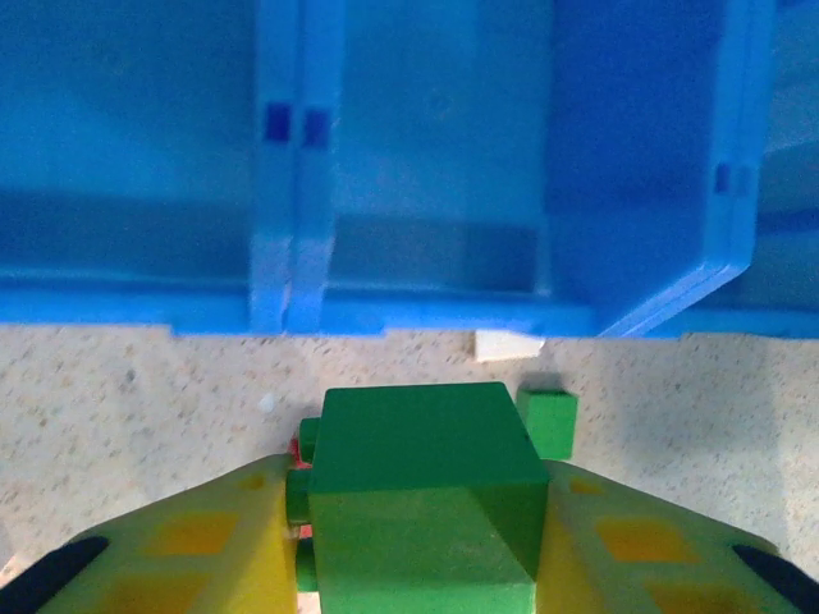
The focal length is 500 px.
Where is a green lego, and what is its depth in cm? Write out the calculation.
Position in the image: (428, 486)
Opposite edges: (309, 498), (545, 498)
Size in pixels = 545 - 309 = 236 px
Actual size ≈ 3.6 cm
Depth = focal length × actual size / size in pixels = 500 × 3.6 / 236 = 7.6 cm
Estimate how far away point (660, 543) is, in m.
0.06
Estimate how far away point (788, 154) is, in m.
0.29
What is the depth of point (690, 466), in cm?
32.8
